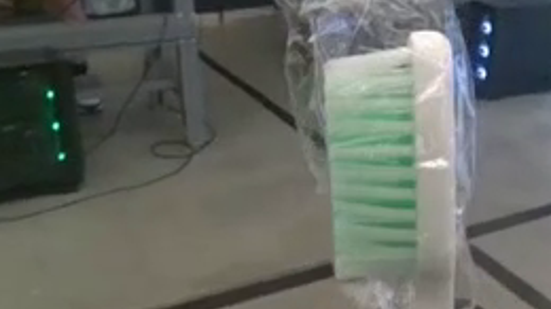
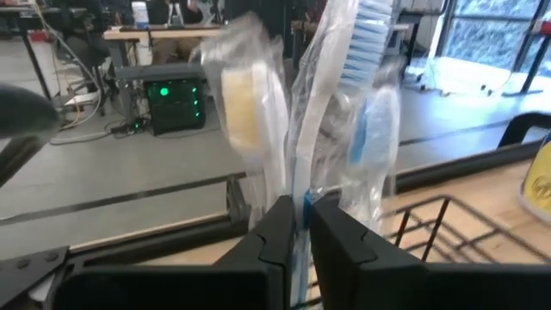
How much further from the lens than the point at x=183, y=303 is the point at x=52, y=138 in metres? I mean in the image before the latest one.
0.70

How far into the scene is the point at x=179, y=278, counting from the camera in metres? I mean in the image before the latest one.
2.15

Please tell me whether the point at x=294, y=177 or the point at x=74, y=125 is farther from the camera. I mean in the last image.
point at x=74, y=125

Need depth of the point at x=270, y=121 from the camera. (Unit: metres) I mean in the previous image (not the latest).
3.45

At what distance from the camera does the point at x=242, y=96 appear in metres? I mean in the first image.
3.86

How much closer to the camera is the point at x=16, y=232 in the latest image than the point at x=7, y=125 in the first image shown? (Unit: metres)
1.13

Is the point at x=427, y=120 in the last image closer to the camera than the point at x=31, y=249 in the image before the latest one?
No

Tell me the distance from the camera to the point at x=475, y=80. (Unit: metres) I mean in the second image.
4.11

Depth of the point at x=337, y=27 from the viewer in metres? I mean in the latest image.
0.09

